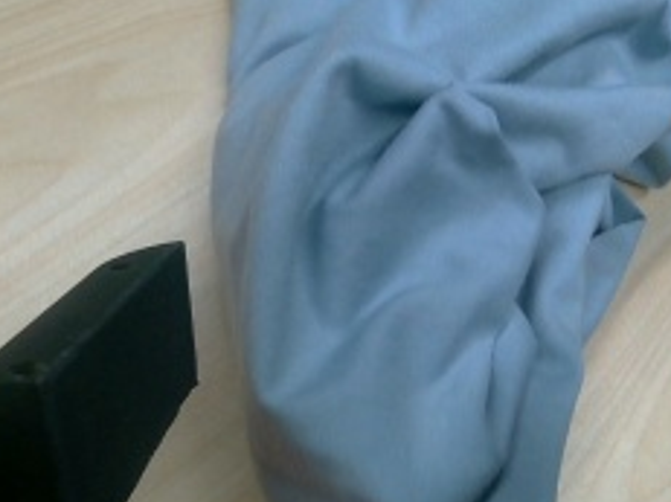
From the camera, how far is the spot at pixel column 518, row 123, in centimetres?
~14.1 cm
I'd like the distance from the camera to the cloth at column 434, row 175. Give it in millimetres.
~135 mm
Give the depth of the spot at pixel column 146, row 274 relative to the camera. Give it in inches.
~3.4 in
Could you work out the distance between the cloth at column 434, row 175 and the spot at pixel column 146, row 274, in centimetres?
~7.0 cm
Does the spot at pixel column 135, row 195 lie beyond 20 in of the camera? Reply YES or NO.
NO
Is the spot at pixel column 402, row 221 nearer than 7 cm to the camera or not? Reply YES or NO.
NO
